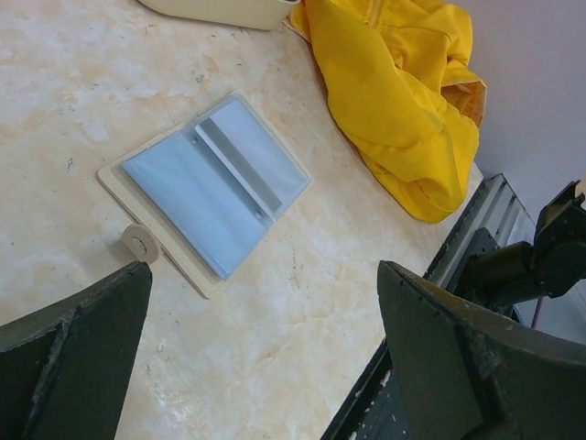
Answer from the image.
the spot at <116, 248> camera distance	218 millimetres.
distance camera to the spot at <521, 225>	668 millimetres.
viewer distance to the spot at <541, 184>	702 millimetres.
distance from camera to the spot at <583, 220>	373 millimetres.
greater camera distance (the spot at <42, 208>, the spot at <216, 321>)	The spot at <216, 321>.
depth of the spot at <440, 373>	98 millimetres.
